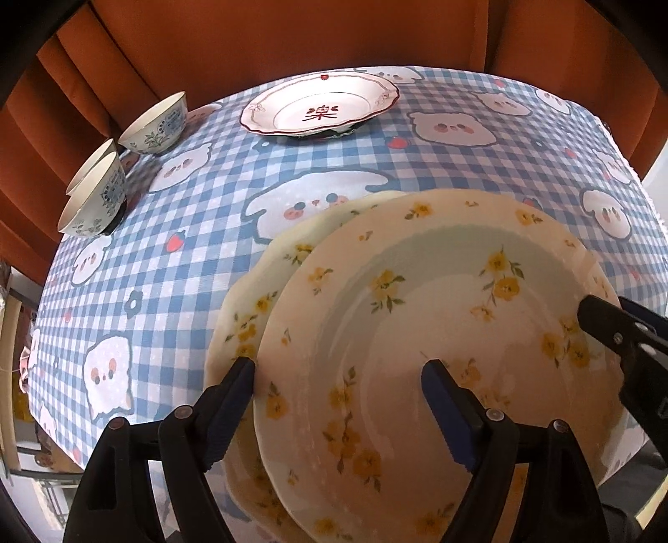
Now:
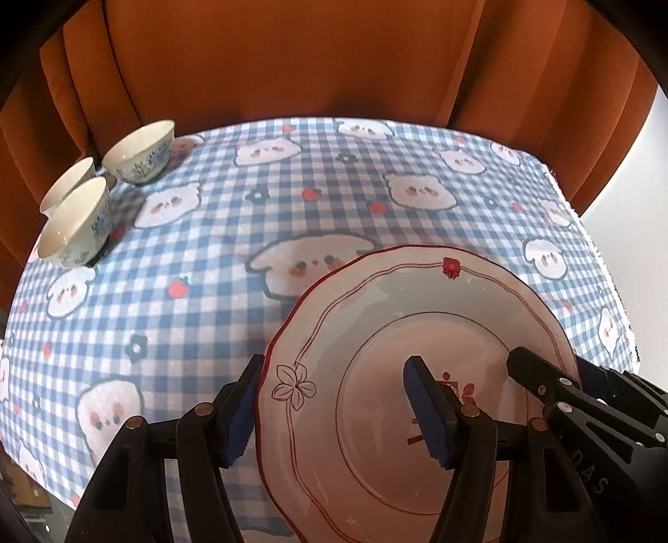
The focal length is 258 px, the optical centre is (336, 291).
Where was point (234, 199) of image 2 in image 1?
[241, 151]
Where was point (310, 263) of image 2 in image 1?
[309, 203]
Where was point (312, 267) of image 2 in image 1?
[311, 208]
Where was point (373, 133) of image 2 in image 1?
[400, 78]
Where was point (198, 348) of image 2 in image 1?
[182, 300]
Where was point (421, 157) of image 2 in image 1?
[454, 98]
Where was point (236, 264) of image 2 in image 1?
[233, 213]
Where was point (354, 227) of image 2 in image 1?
[367, 163]
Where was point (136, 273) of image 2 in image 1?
[143, 233]
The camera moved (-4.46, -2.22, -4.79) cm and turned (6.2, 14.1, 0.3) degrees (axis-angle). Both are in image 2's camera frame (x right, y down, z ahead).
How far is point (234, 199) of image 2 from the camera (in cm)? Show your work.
Match in image 1: (241, 151)
Lens distortion: too large to triangulate
Depth by eye ≈ 27.4 cm
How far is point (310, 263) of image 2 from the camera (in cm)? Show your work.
Match in image 1: (309, 203)
Lens distortion: small
Without the rotation = (309, 203) rotated by (-6.2, -14.1, -0.3) degrees = (243, 229)
Disparity in x = 243 − 310 = -67 px
Pixels from centre = 243 − 336 = -93 px
Depth = (focal length × move right − pixels from centre × move ahead) ÷ disparity = (258 × (-4.46) − (-93) × (-4.79)) ÷ (-67) = (-1150.68 − 445.47) ÷ (-67) = -1596.15 ÷ (-67) = 23.8 cm
